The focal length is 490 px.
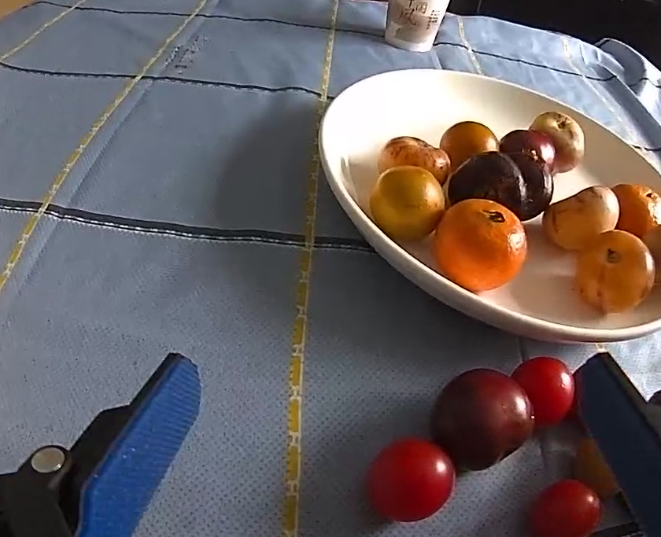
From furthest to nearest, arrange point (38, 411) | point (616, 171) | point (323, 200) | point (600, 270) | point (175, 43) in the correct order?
point (175, 43), point (616, 171), point (323, 200), point (600, 270), point (38, 411)

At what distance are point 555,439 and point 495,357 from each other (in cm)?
5.0

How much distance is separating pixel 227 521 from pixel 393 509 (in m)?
0.059

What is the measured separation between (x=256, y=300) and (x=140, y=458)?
0.142 meters

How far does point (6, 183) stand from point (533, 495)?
1.079ft

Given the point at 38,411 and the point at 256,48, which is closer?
the point at 38,411

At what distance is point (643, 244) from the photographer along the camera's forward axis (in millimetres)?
213

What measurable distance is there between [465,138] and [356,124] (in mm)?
69

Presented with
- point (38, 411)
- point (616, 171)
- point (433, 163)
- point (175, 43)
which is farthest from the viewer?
point (175, 43)

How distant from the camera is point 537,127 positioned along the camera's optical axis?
0.998ft

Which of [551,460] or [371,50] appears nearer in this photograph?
[551,460]

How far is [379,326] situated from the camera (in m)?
0.222

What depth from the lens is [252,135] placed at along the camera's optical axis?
314 mm

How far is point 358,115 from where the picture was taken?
0.298 meters

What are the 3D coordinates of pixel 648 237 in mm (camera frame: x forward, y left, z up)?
(224, -173, 14)

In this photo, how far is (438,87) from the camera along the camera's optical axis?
0.345 m

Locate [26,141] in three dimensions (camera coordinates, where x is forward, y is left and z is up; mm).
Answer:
(280, 214, 82)

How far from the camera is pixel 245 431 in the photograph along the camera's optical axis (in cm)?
18.1

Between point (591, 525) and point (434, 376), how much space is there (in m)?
0.095

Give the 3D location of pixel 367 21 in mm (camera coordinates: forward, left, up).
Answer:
(500, -37, 281)

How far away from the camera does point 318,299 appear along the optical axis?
0.229 meters

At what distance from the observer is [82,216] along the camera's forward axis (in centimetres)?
24.5

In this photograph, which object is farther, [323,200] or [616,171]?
[616,171]
